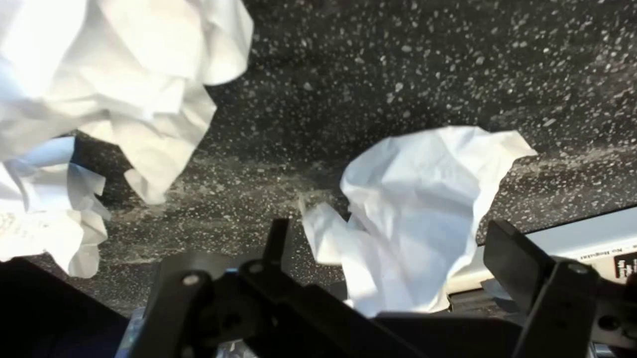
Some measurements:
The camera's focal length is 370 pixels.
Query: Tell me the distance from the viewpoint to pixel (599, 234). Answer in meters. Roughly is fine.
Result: 0.23
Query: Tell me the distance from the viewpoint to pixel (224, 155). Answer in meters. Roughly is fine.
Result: 0.20
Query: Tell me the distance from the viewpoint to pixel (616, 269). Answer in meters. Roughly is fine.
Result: 0.24
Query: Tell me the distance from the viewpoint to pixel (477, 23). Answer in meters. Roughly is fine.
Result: 0.14
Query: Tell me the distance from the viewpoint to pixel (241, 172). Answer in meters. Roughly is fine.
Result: 0.21
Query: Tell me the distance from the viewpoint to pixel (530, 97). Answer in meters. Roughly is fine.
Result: 0.16
